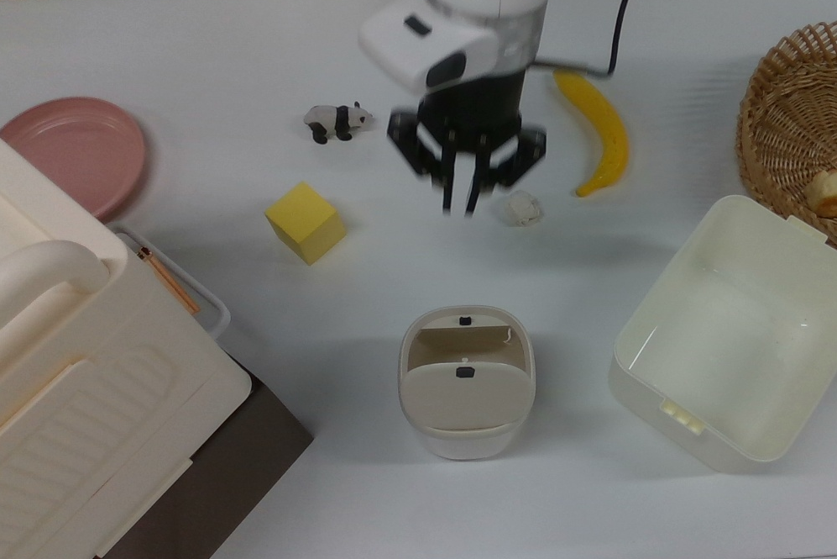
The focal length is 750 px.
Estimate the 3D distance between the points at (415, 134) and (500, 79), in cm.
10.8
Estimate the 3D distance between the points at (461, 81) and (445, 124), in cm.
6.8
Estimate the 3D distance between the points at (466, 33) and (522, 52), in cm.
5.0
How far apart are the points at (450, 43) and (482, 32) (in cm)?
2.2
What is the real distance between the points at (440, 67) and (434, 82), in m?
0.011
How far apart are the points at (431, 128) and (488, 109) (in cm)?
6.6
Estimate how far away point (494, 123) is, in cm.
56.3
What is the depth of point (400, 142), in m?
0.609
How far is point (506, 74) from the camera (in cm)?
53.7
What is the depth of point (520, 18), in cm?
49.0
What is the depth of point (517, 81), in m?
0.547
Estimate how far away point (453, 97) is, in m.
0.543
